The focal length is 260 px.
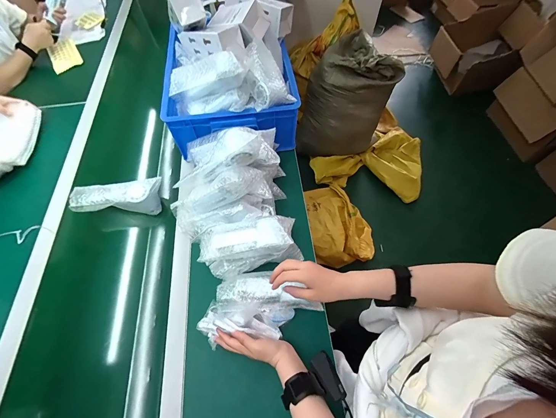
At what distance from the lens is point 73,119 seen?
86.1cm

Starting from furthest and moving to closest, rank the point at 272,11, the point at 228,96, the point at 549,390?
the point at 272,11
the point at 228,96
the point at 549,390

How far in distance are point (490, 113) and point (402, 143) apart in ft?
2.571

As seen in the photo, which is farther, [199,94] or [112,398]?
[112,398]

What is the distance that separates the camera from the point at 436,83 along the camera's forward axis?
2134mm

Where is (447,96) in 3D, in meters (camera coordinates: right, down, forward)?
(1.302, -0.865, 2.028)

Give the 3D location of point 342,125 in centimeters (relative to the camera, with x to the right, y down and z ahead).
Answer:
(37.1, -47.8, 151.3)

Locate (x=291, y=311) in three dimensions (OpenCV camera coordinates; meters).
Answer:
(0.028, 0.217, 0.556)

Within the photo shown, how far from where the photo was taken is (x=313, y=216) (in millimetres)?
1266

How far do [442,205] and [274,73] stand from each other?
4.796ft

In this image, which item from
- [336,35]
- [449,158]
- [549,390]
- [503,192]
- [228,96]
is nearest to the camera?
[549,390]

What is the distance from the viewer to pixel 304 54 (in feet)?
5.309

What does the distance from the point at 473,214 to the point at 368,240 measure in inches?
29.44

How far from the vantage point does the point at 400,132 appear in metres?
1.682

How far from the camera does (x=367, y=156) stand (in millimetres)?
1654

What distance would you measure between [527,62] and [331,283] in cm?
213.6

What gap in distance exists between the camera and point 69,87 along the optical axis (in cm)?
98.8

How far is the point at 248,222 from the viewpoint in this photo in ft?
1.820

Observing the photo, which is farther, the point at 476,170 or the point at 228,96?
the point at 476,170

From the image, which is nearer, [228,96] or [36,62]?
[228,96]

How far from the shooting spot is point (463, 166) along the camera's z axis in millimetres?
1717

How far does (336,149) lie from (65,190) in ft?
4.466

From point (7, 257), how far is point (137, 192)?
34.3 cm
